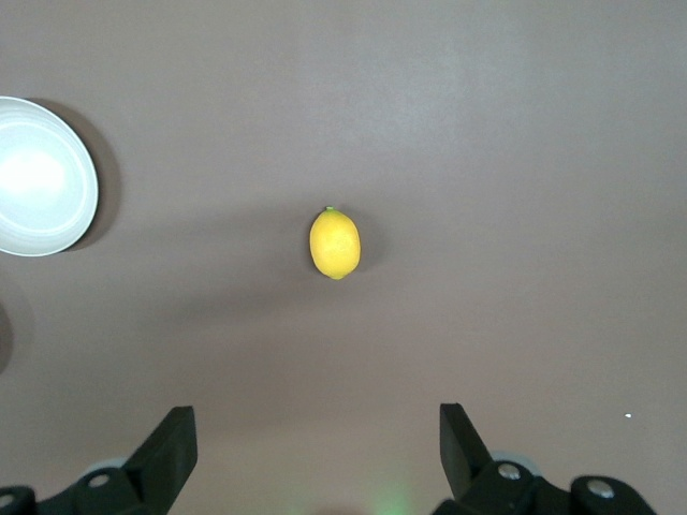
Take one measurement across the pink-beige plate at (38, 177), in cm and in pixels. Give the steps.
Physical size: about 18.5 cm
Opposite edges: (49, 111), (49, 254)
Size in the image = 254 - 111 = 143 px
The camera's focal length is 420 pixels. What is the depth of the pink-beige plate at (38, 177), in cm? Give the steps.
Distance from the camera = focal length * physical size / size in the image = 420 * 18.5 / 143 = 54.3 cm
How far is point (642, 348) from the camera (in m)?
0.609
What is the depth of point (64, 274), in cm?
58.1
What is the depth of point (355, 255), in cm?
51.4
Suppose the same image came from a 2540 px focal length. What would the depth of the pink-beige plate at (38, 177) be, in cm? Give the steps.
Distance from the camera = focal length * physical size / size in the image = 2540 * 18.5 / 143 = 328.6 cm
